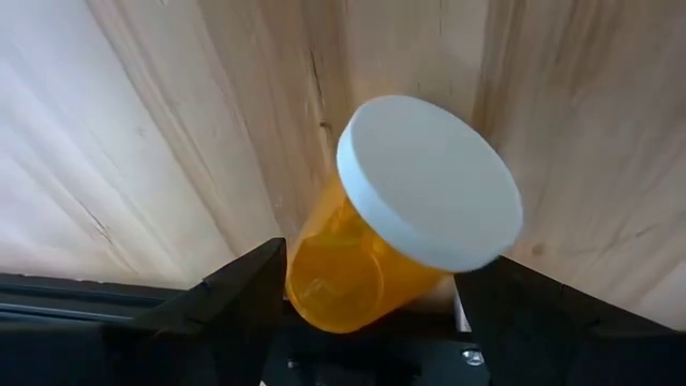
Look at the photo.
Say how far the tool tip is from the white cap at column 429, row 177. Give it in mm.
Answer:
40
